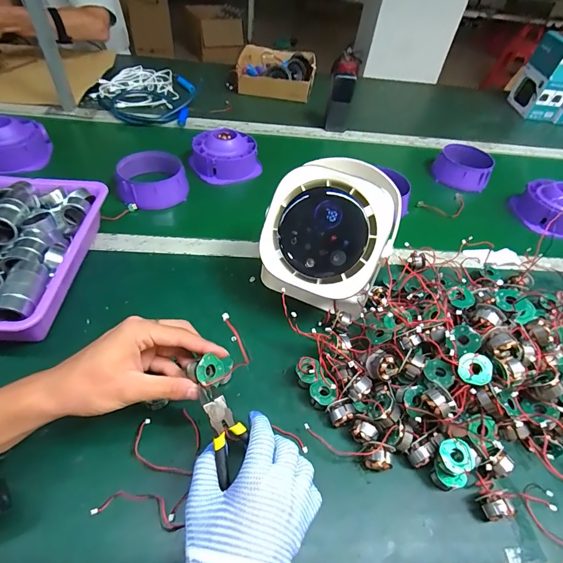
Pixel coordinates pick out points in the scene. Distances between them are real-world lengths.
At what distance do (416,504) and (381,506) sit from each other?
36 mm

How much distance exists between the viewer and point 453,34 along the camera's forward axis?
1926 millimetres

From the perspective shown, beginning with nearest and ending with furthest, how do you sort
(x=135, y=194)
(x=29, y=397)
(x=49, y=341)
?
(x=29, y=397)
(x=49, y=341)
(x=135, y=194)

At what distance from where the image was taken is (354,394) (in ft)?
1.266

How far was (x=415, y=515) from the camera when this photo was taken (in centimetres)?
34.2

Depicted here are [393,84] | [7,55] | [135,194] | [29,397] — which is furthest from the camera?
[393,84]

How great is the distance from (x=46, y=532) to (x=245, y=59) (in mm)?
1099

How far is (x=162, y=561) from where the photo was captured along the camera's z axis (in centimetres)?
30.6

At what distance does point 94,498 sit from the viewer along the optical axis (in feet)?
1.072

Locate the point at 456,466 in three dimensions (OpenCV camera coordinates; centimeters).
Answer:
(17.0, 18.0, 34.0)

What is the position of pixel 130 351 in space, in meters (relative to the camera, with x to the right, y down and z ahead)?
(-0.133, 0.061, 0.312)

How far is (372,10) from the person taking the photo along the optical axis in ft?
6.433

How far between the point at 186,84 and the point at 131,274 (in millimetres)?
675

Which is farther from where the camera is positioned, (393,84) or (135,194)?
(393,84)

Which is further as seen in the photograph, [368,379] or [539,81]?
[539,81]

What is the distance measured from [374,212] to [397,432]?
23.9 cm

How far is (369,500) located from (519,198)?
2.249 ft

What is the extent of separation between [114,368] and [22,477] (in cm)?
14.9

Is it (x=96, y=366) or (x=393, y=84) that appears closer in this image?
(x=96, y=366)

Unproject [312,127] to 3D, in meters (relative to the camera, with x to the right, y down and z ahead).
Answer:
(0.076, -0.380, 0.869)

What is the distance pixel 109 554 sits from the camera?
304 millimetres

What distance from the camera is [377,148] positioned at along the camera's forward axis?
86.1cm

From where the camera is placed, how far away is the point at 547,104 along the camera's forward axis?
1.000 meters
